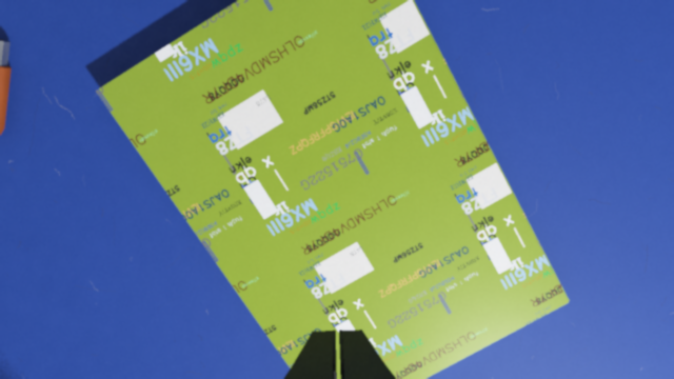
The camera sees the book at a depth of 26.3 cm.
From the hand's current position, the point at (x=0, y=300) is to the left.
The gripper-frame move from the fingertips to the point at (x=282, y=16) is 2.5 cm to the left, 11.0 cm up and 10.5 cm forward.
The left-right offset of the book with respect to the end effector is 0.3 cm to the right.
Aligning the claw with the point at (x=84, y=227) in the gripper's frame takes 13.5 cm to the left and 0.3 cm up.
